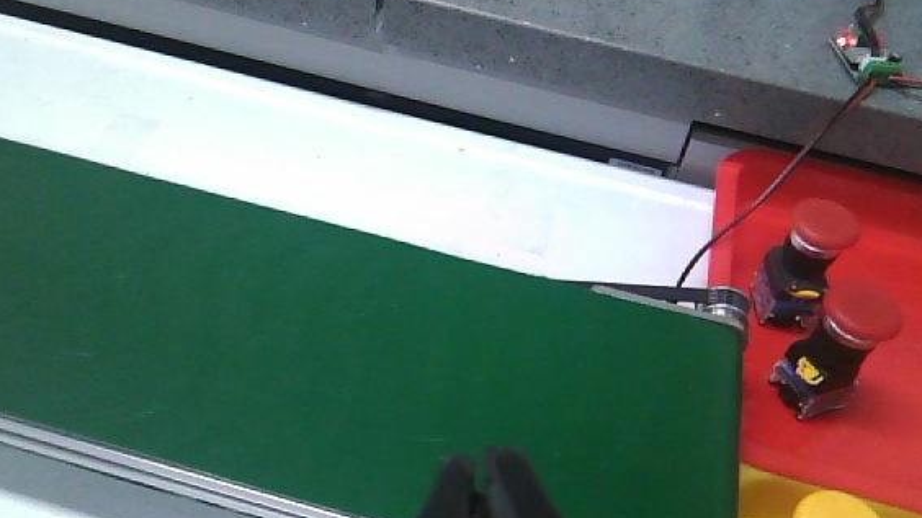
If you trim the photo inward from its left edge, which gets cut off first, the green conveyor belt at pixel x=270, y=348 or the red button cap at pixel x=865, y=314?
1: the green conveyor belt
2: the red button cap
1

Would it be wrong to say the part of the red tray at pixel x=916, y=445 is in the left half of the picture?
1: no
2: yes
2

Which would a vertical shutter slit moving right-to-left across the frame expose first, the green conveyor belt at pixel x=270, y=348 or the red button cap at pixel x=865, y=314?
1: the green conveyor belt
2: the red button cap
2

